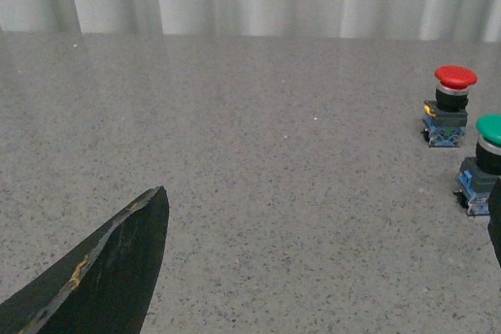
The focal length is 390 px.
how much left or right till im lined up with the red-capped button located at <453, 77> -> Something like 14.7 cm to the right.
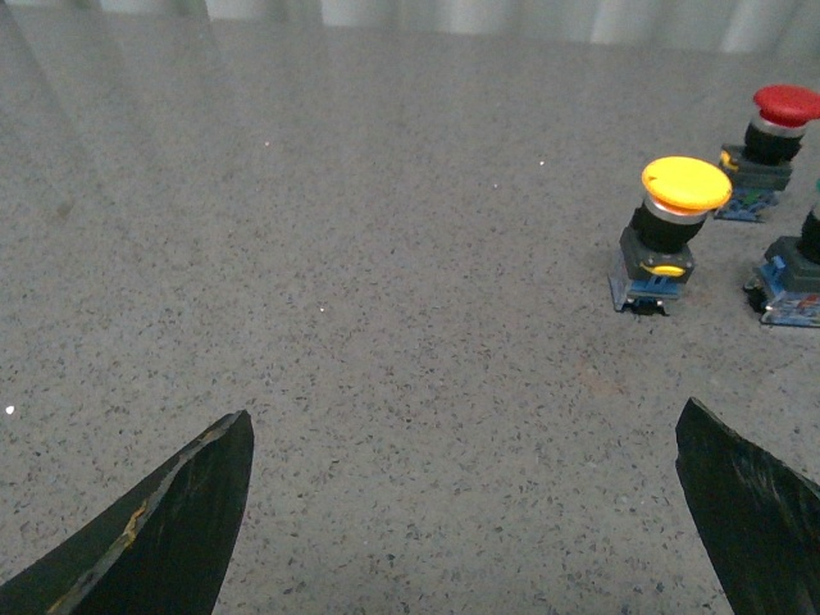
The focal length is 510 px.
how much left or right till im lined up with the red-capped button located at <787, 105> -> Something like 20.4 cm to the right.
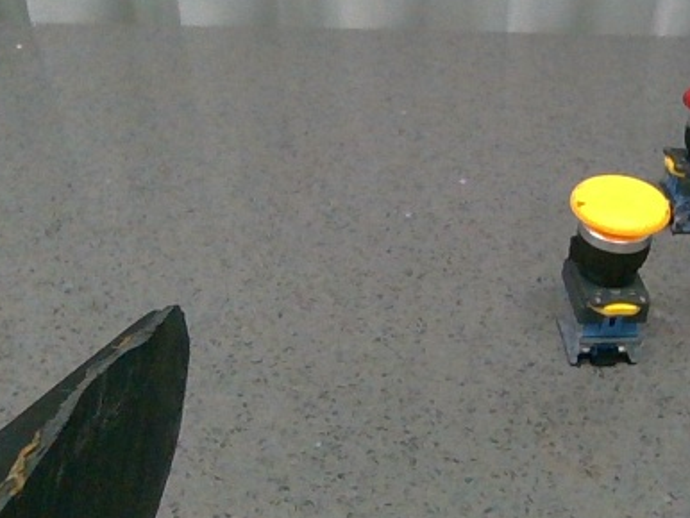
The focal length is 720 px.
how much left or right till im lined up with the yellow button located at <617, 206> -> Something like 7.3 cm to the right.
